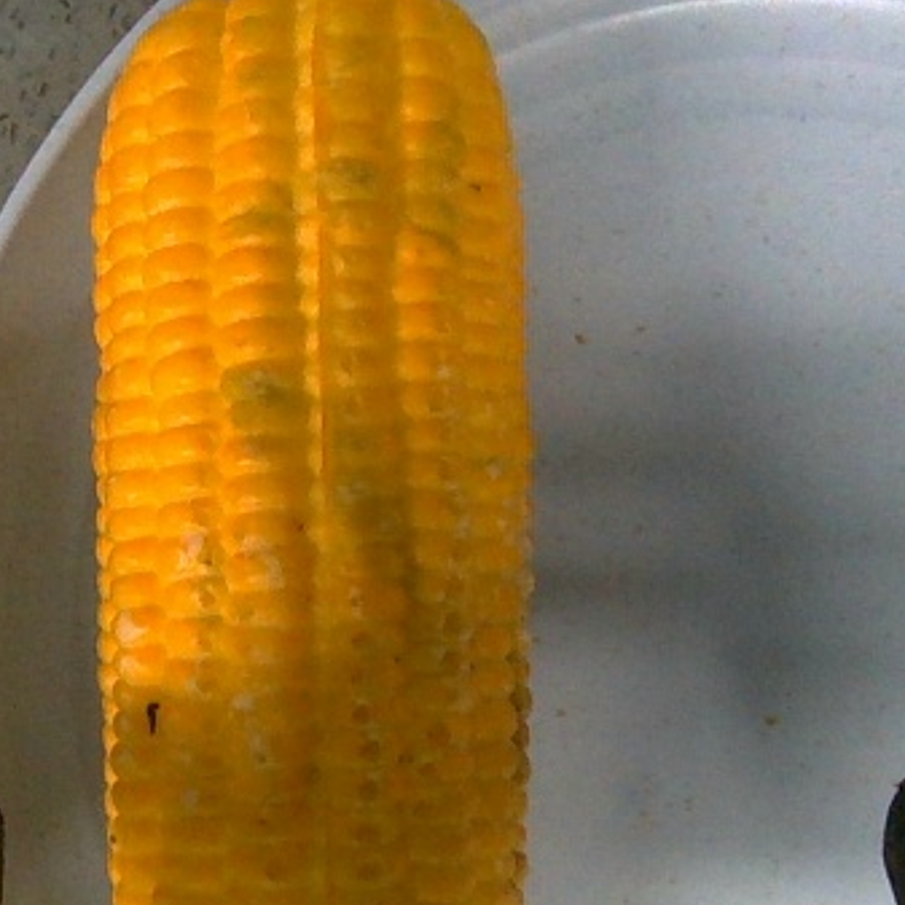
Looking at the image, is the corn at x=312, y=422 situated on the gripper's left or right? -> Left
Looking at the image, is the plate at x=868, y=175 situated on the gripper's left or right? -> Right
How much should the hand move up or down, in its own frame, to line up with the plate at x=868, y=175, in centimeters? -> 4.4 centimeters up
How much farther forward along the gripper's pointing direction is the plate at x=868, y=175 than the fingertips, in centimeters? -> 7.7 centimeters
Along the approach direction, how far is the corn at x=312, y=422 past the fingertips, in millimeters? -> 23 millimeters
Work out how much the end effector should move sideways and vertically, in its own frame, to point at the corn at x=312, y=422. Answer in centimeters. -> 1.2 centimeters left, 2.9 centimeters up
